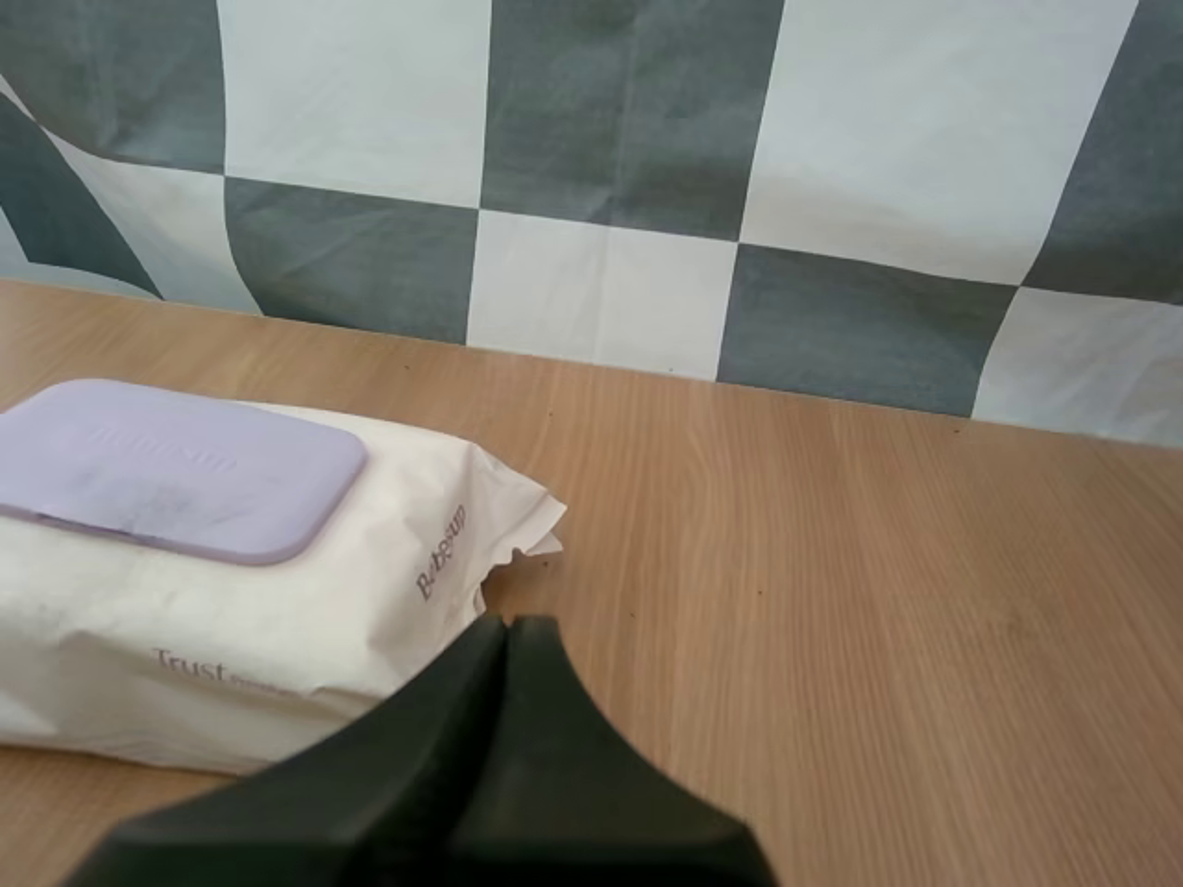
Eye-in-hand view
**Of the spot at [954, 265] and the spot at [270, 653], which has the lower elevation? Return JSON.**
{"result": "spot at [270, 653]"}

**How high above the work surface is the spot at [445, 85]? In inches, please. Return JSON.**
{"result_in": 5.5}

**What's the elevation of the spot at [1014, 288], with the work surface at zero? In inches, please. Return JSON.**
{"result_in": 3.2}

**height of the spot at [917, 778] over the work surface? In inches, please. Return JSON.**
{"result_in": 0.0}

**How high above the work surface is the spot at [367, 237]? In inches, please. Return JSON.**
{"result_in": 2.1}

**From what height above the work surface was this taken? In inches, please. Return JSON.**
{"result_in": 8.5}

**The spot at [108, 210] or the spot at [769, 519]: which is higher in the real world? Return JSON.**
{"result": "spot at [108, 210]"}

